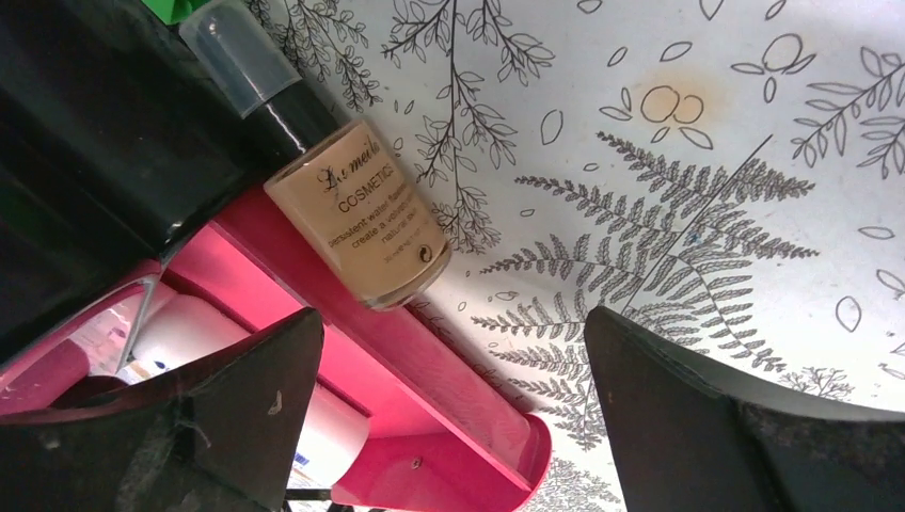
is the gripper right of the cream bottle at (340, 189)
yes
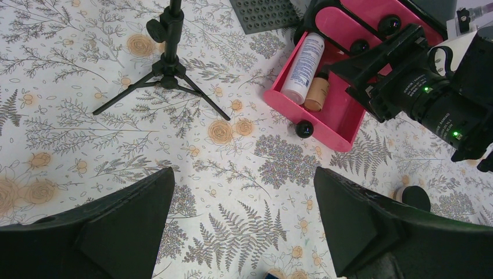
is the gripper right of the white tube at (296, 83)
no
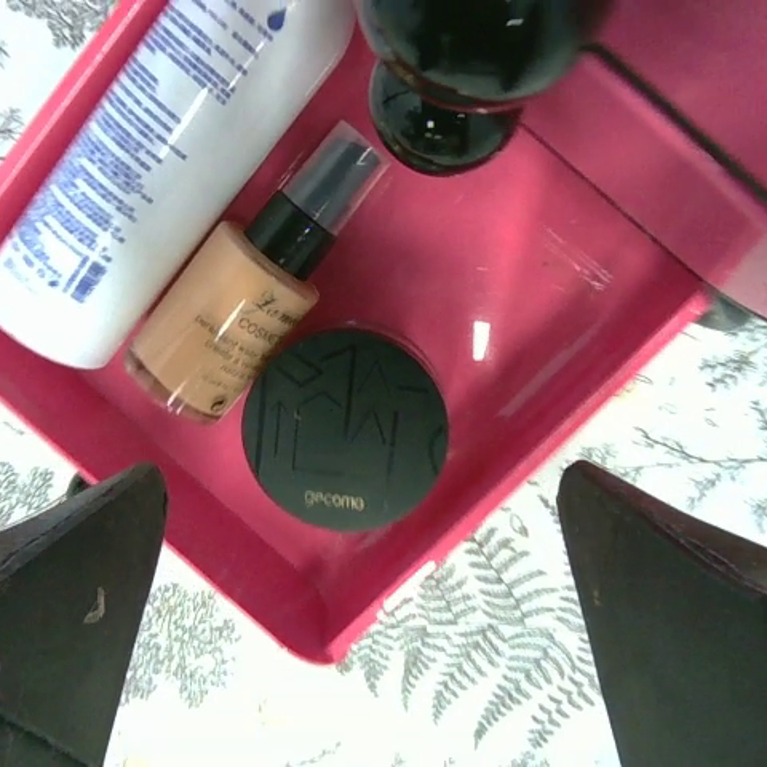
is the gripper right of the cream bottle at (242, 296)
yes
